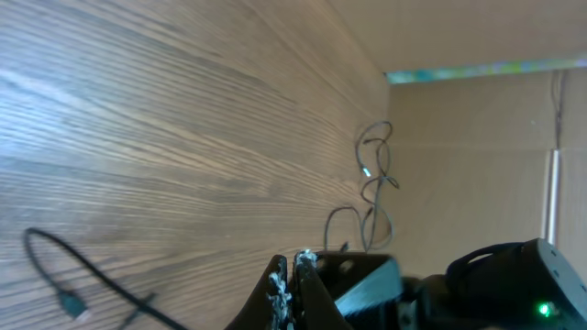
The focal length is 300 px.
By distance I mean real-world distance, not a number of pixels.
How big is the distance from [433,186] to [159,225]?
2.560 ft

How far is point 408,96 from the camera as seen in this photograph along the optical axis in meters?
0.981

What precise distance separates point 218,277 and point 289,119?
0.303 meters

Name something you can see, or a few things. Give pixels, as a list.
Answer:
- cable [81, 258]

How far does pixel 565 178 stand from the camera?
0.714 metres

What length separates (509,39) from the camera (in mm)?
698

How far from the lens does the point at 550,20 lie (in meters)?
0.618

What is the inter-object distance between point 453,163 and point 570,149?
0.256 m

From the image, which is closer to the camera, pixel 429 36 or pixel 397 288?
pixel 397 288

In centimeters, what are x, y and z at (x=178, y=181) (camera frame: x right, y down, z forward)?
(-15.1, 2.1, 38.8)

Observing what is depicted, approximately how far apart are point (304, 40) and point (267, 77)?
0.145 meters

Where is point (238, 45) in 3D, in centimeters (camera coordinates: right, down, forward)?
(-8.6, -18.5, 45.6)

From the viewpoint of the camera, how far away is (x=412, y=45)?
78.4 centimetres

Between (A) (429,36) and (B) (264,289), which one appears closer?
(B) (264,289)

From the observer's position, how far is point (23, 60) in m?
0.259

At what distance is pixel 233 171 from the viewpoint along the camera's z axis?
0.463 meters

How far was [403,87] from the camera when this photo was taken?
997 millimetres

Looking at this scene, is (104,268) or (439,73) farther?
(439,73)
